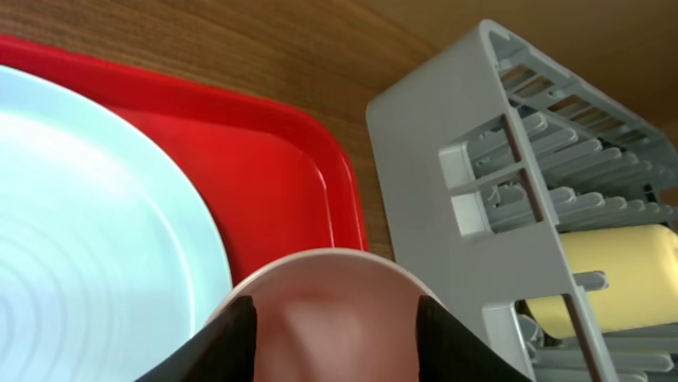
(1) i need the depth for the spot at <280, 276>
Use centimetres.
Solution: The camera is 9.7 cm from the spot at <280, 276>.
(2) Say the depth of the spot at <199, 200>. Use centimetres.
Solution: That's 14.8 cm.
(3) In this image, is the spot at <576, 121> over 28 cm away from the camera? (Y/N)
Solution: Y
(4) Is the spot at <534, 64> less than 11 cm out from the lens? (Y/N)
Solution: N
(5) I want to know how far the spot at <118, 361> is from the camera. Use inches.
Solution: It's roughly 5.0 in from the lens.
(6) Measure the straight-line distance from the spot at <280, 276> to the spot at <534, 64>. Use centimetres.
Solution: 26.0 cm
